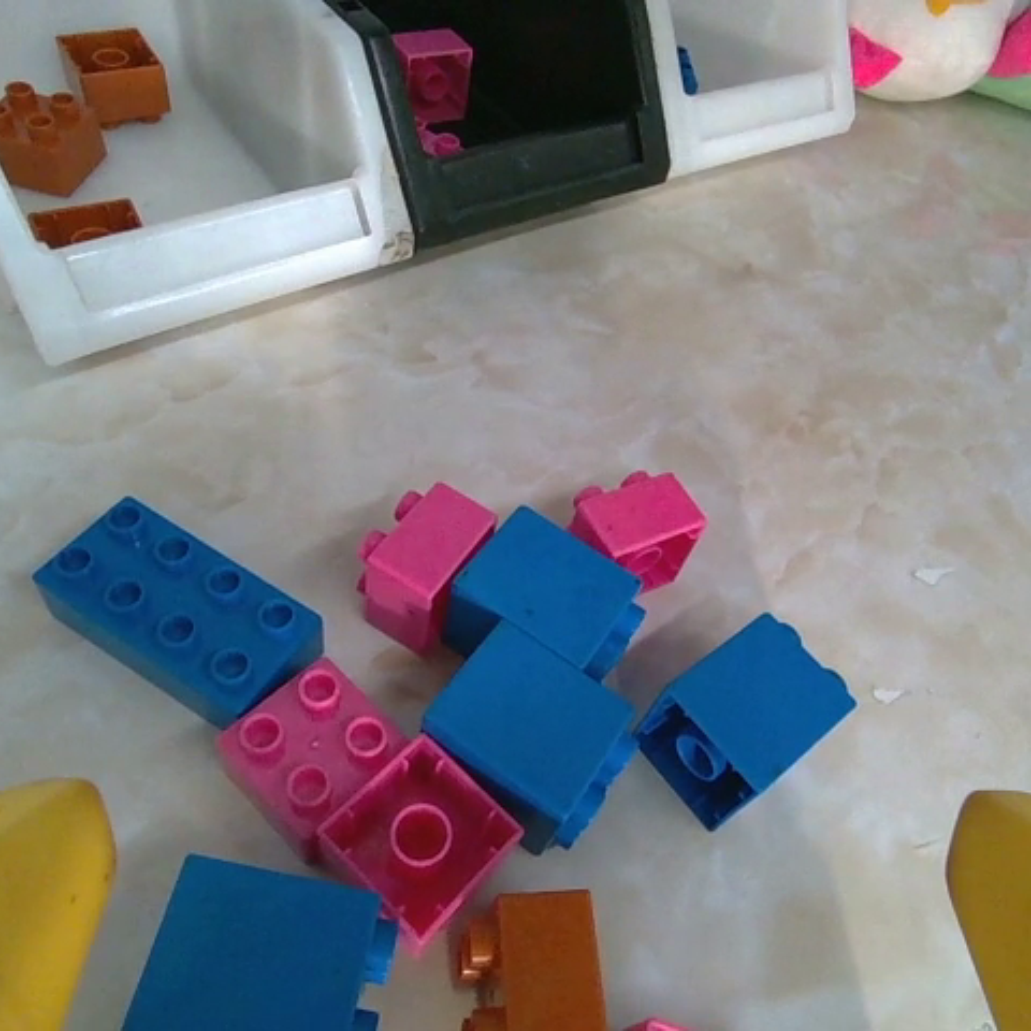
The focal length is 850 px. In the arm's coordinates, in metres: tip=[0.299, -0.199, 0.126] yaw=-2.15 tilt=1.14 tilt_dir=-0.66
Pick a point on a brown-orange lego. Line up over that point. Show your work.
Brown-orange lego: pixel (529, 954)
Where the gripper would land: (428, 1004)
Gap right in the picture ≈ 0.016 m
Gap up in the picture ≈ 0.005 m
Picture right, in the arm's axes = (cos(yaw), sin(yaw)) = (cos(-2.15), sin(-2.15)) = (-0.547, -0.837)
Picture up, in the arm's axes = (-sin(yaw), cos(yaw)) = (0.837, -0.547)
Move = gap right · picture right + gap up · picture up = 0.016 · (-0.547, -0.837) + 0.005 · (0.837, -0.547) = (-0.005, -0.016) m
Goal = tip + move = (0.299, -0.199) + (-0.005, -0.016) = (0.294, -0.215) m
Length of the move = √((-0.005)² + (-0.016)²) = 0.017 m
Lined up before the move (within 0.02 m)? 0.017 < 0.02, so yes
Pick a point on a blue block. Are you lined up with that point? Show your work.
Blue block: pixel (138, 585)
Where the gripper would land: (428, 1004)
Gap right in the picture ≈ -0.078 m
Gap up in the picture ≈ 0.081 m
Picture right, in the arm's axes = (cos(yaw), sin(yaw)) = (cos(-2.15), sin(-2.15)) = (-0.547, -0.837)
Picture up, in the arm's axes = (-sin(yaw), cos(yaw)) = (0.837, -0.547)
Move = gap right · picture right + gap up · picture up = -0.078 · (-0.547, -0.837) + 0.081 · (0.837, -0.547) = (0.110, 0.021) m
Goal = tip + move = (0.299, -0.199) + (0.110, 0.021) = (0.409, -0.178) m
Length of the move = √(0.110² + 0.021²) = 0.112 m
Lined up (within 0.02 m)? 0.112 ≥ 0.02, so no
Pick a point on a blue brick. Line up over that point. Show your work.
Blue brick: pixel (739, 718)
Where the gripper would land: (428, 1004)
Gap right in the picture ≈ 0.065 m
Gap up in the picture ≈ 0.057 m
Picture right, in the arm's axes = (cos(yaw), sin(yaw)) = (cos(-2.15), sin(-2.15)) = (-0.547, -0.837)
Picture up, in the arm's axes = (-sin(yaw), cos(yaw)) = (0.837, -0.547)
Move = gap right · picture right + gap up · picture up = 0.065 · (-0.547, -0.837) + 0.057 · (0.837, -0.547) = (0.012, -0.086) m
Goal = tip + move = (0.299, -0.199) + (0.012, -0.086) = (0.311, -0.285) m
Length of the move = √(0.012² + (-0.086)²) = 0.087 m
Lined up before the move (within 0.02 m)? 0.087 ≥ 0.02, so no
